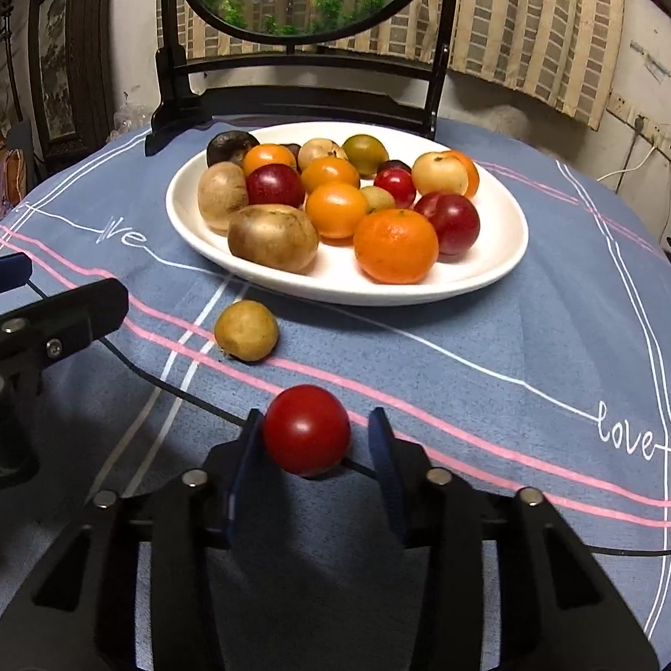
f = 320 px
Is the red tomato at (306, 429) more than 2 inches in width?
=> no
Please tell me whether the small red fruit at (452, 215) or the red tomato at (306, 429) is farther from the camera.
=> the small red fruit
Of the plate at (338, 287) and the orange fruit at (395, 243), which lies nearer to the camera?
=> the plate
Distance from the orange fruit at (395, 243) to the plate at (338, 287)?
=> 1.7 inches
